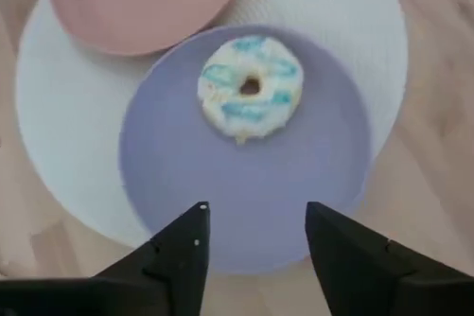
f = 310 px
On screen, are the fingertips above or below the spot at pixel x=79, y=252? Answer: Above
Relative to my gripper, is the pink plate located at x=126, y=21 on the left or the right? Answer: Left
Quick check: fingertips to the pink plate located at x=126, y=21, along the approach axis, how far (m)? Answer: 0.230m
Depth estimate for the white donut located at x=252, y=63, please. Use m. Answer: 0.237m
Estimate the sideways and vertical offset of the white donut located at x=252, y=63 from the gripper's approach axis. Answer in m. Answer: Right 0.007m, up 0.043m
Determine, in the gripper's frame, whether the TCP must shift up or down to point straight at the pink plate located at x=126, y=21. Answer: Up
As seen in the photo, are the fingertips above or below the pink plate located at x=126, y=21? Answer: Below
